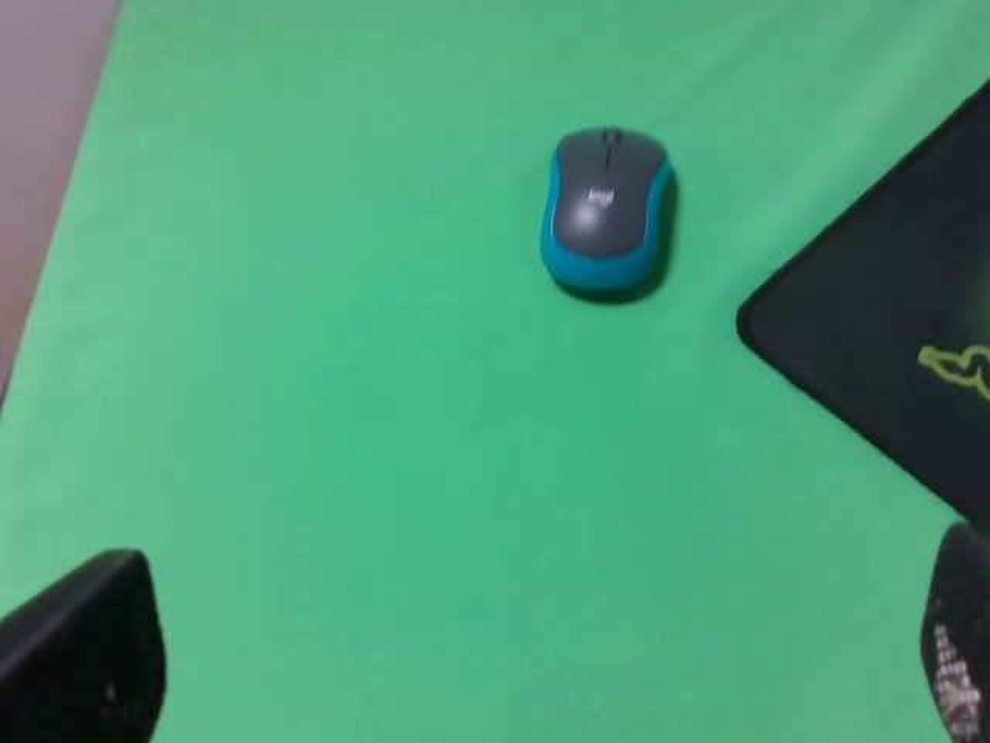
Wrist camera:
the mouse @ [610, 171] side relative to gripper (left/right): right
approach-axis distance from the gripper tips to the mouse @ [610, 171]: 33.7 centimeters
